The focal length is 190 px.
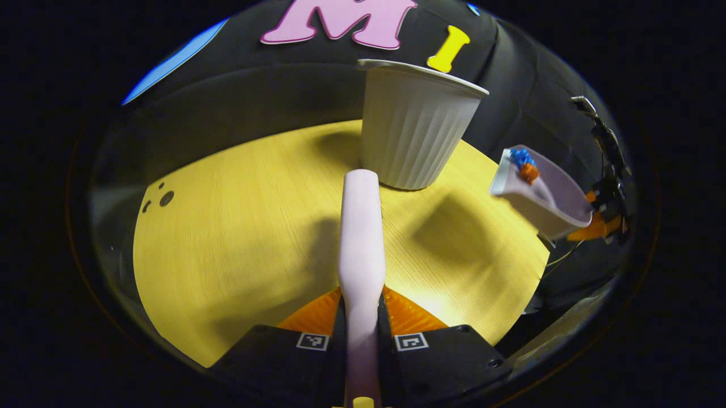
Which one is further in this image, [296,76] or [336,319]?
[296,76]

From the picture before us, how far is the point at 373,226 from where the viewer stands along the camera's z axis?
12.9 centimetres

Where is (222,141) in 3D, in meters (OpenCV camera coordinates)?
(-0.339, -0.182, 0.314)

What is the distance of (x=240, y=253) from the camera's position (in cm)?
20.6

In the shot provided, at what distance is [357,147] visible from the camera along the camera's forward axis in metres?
0.41

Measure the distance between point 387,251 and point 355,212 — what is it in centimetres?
12.7

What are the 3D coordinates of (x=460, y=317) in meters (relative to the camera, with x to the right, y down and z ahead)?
(0.131, 0.169, 0.174)

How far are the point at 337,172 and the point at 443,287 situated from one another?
286 mm

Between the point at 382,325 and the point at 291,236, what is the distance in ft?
0.64

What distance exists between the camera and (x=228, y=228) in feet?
0.74

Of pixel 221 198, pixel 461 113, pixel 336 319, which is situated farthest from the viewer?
pixel 221 198

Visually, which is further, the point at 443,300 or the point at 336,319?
the point at 443,300

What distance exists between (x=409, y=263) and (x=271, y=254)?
0.610 ft

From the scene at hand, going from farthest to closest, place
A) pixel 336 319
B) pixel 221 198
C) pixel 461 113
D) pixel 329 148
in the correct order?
pixel 329 148 > pixel 221 198 > pixel 461 113 > pixel 336 319

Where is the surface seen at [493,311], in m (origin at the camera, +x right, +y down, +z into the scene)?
(0.200, 0.181, 0.175)

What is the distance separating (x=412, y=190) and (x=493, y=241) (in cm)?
19.1

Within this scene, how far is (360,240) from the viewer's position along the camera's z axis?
0.397 feet

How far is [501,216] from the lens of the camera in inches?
12.30

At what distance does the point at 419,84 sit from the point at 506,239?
344mm

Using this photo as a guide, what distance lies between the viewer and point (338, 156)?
0.37 m

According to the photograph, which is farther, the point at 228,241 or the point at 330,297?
the point at 228,241

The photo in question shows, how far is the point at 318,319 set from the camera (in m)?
0.09

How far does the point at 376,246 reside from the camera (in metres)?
0.12
